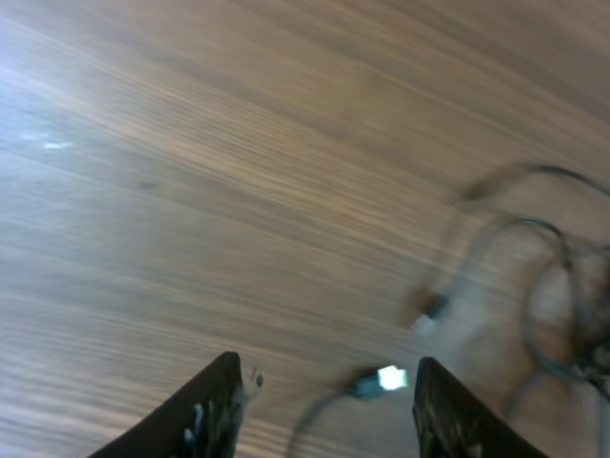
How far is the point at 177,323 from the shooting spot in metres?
0.230

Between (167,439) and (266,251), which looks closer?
(167,439)

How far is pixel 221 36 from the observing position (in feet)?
0.790

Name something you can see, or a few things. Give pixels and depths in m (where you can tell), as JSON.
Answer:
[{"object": "thin black cables", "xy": [600, 305]}, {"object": "wooden counter", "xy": [118, 191], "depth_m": 0.226}]

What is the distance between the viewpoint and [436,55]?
0.886 ft

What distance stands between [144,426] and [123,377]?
0.601 ft

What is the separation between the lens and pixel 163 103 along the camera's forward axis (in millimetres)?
233

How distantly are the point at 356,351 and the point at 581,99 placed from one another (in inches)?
9.91

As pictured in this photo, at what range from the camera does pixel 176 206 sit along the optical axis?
0.232m

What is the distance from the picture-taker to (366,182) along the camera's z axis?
0.256 meters

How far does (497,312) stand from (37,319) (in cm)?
27.3

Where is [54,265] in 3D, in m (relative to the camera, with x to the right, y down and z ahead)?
(-0.128, 0.019, 0.218)

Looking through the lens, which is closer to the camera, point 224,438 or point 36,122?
point 224,438

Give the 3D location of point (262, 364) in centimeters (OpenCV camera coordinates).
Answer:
(-2.4, 7.8, 23.9)

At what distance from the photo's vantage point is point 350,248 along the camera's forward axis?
252 mm

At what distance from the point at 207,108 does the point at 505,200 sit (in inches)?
8.03

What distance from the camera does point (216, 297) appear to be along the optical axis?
9.24 inches

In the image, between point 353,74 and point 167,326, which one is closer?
point 167,326
